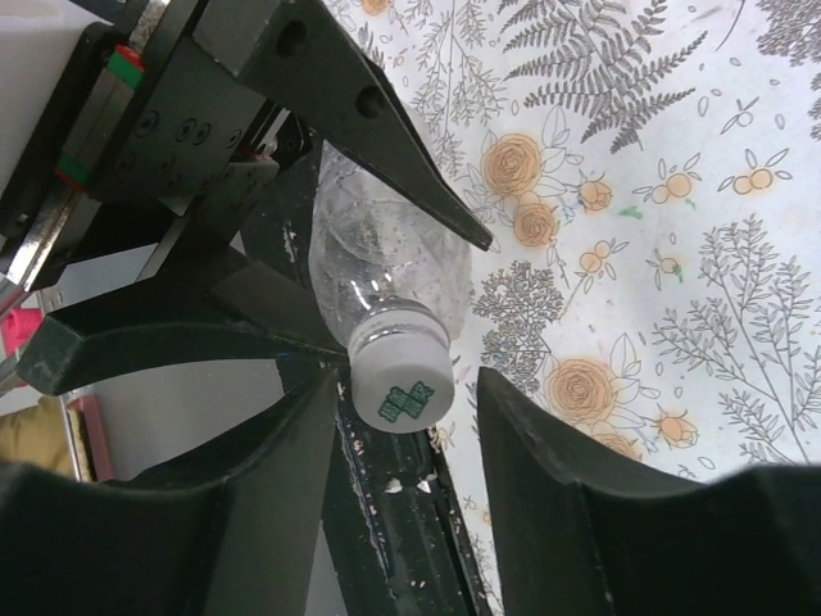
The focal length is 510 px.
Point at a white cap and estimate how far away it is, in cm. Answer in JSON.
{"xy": [400, 371], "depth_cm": 13.6}
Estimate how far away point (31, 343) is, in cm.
11.4
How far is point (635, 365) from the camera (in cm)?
28.6
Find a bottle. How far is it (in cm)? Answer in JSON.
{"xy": [389, 268], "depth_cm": 16.3}
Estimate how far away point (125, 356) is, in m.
0.129
